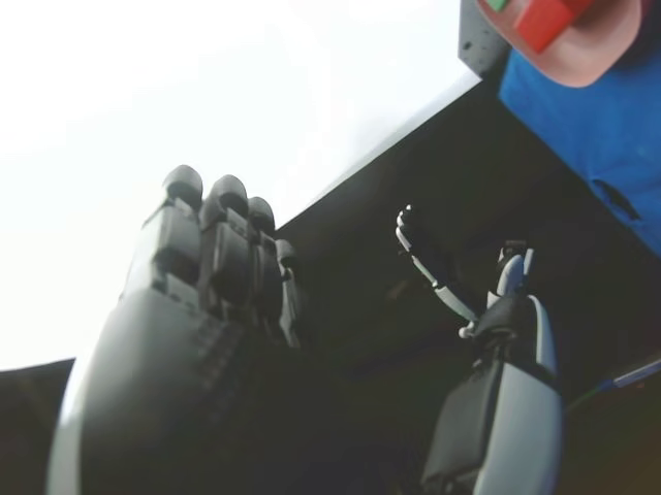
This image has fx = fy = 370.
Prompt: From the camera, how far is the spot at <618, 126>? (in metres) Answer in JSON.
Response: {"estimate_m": 0.310}

